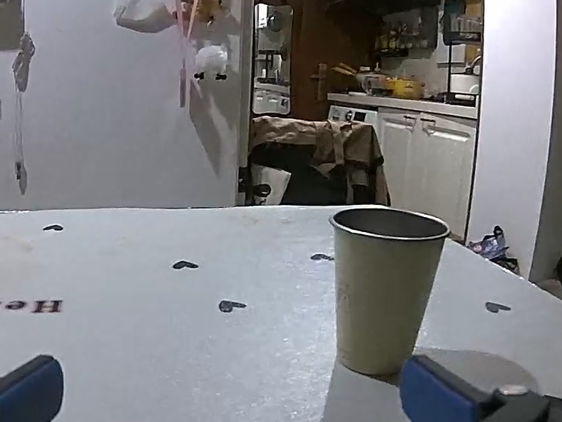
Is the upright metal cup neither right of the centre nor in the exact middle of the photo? no
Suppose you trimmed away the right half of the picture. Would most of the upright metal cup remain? no
